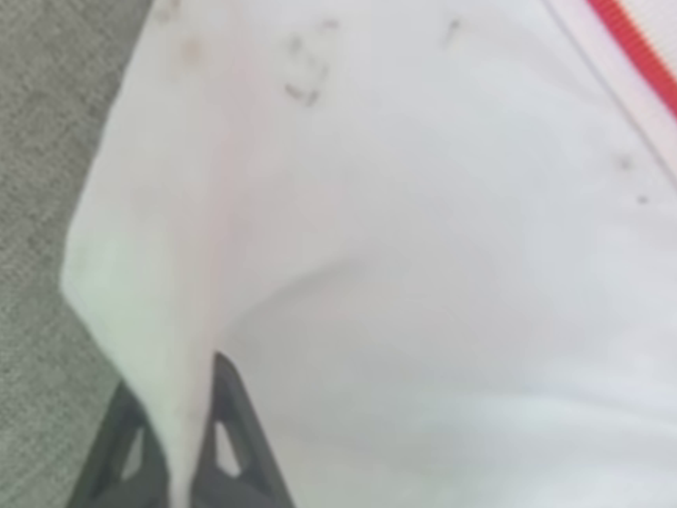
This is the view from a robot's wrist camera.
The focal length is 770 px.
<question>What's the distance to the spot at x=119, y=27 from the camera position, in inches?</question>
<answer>4.9 in</answer>
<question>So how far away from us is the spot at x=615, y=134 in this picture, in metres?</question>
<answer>0.132 m</answer>
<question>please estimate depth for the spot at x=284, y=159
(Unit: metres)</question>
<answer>0.123 m</answer>
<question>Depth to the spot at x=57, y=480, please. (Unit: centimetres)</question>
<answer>12.4 cm</answer>
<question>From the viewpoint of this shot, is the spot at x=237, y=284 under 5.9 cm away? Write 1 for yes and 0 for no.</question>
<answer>0</answer>
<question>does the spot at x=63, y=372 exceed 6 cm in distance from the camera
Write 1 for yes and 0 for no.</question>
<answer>1</answer>
